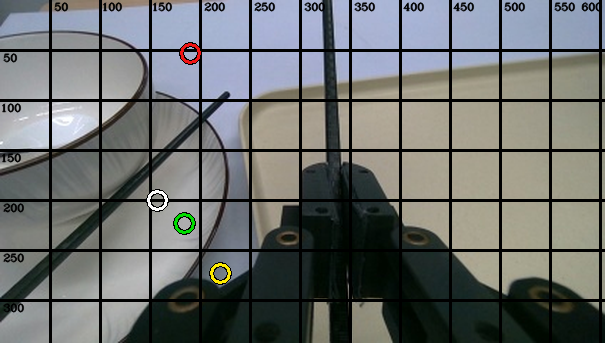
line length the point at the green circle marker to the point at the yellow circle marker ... 3.4 centimeters
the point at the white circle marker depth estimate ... 18.1 centimeters
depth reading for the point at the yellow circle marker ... 16.0 centimeters
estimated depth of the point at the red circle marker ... 29.7 centimeters
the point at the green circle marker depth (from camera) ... 17.0 centimeters
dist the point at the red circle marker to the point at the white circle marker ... 17.6 centimeters
